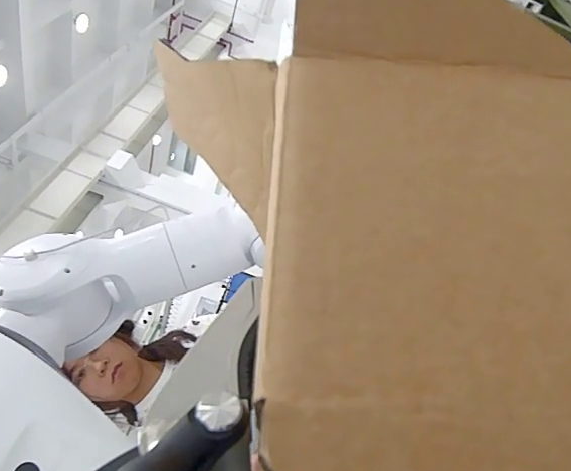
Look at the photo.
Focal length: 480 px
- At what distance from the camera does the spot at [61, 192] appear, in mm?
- around 5755mm
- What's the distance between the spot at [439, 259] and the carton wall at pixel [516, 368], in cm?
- around 2.0cm
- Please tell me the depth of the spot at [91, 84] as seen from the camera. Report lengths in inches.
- around 245.6in
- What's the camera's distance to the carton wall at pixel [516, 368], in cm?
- around 6.5cm
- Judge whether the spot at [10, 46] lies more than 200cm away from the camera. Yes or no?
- yes
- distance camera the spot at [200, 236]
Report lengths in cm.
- around 54.3cm
